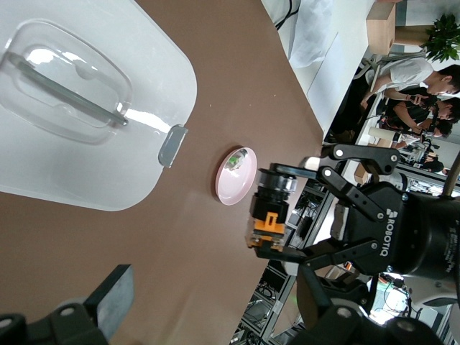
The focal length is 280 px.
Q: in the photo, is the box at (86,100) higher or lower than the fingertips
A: higher
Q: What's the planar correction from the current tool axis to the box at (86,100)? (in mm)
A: 139 mm left, 128 mm up
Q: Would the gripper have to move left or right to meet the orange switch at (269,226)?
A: right
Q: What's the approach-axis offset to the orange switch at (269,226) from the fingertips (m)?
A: around 0.073 m
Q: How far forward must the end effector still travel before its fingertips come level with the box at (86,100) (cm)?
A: around 13.0 cm
